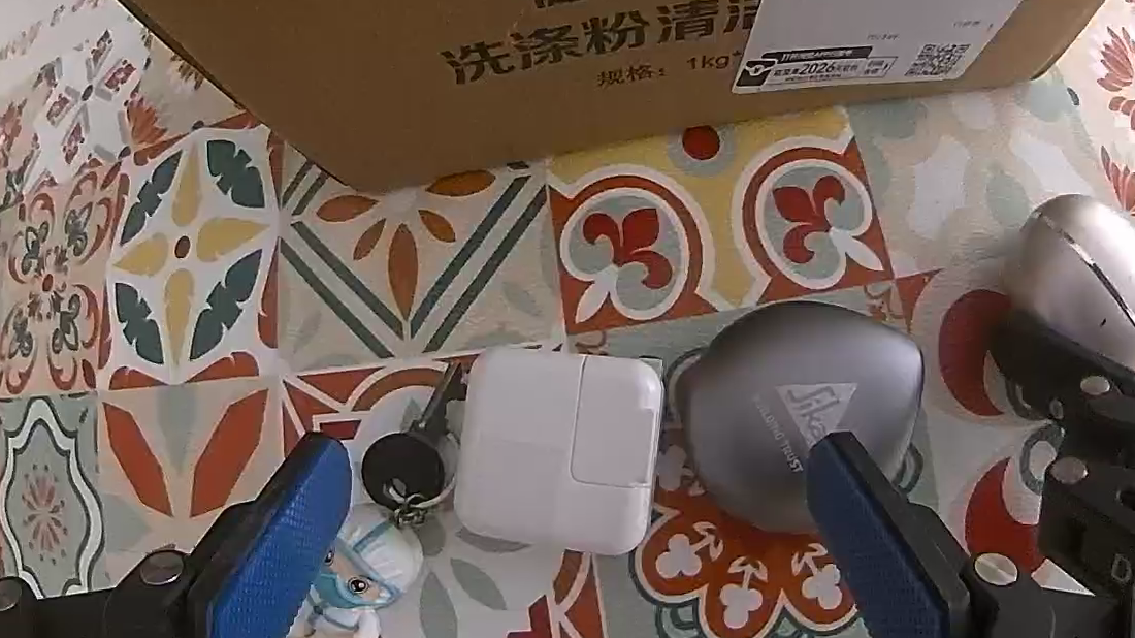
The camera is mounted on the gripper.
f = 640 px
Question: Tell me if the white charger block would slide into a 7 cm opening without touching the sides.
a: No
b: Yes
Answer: b

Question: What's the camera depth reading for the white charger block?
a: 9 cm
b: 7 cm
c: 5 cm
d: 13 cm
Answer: d

